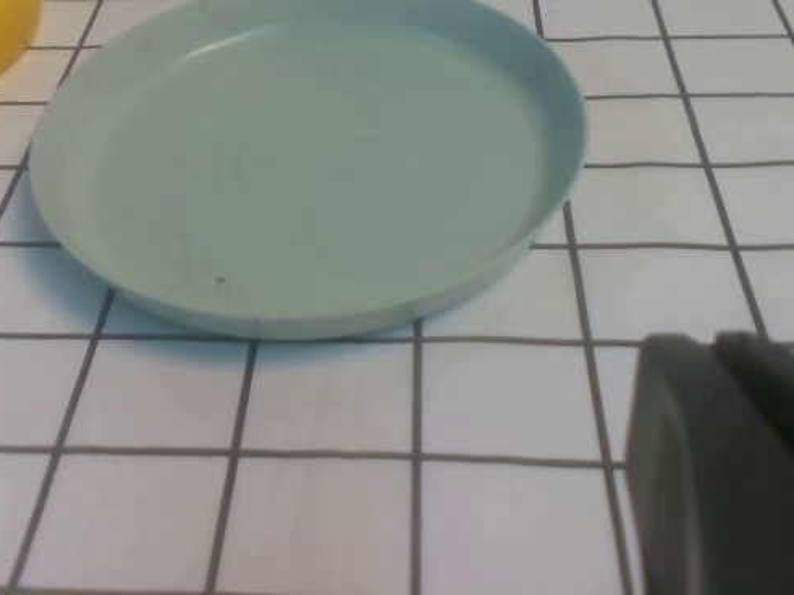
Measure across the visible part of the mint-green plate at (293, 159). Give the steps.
Physical size ≈ 19.5 cm
Edges: (31, 158), (581, 158)
Size in the image = 581 - 31 = 550 px
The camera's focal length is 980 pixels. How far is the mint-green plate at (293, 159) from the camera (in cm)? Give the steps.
Depth = focal length × physical size / size in the image = 980 × 19.5 / 550 = 34.7 cm
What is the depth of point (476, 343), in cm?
30.2
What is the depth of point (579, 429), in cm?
27.6
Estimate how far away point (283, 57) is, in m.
0.419
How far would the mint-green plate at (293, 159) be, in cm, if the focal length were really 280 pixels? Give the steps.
Depth = focal length × physical size / size in the image = 280 × 19.5 / 550 = 9.9 cm
